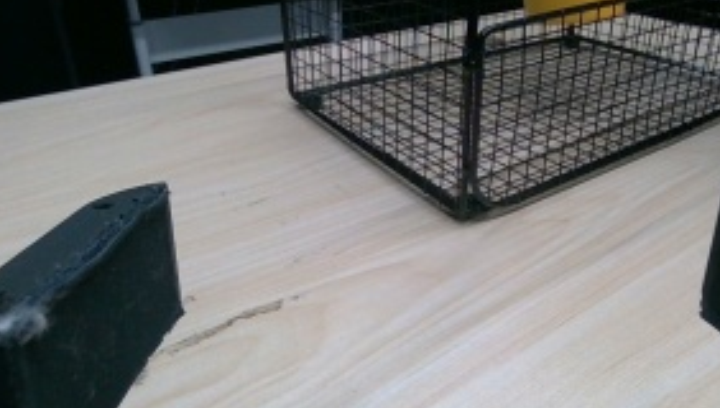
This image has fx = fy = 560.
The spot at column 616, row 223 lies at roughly 11 inches from the camera.
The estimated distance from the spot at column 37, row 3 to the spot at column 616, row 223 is 65 inches.
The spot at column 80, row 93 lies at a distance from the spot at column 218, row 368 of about 13 inches.
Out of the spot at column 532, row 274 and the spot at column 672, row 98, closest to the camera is the spot at column 532, row 274.
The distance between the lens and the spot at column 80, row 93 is 18 inches.
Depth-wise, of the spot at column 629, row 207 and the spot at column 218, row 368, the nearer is the spot at column 218, row 368.
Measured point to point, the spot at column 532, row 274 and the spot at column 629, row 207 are 3 inches apart.
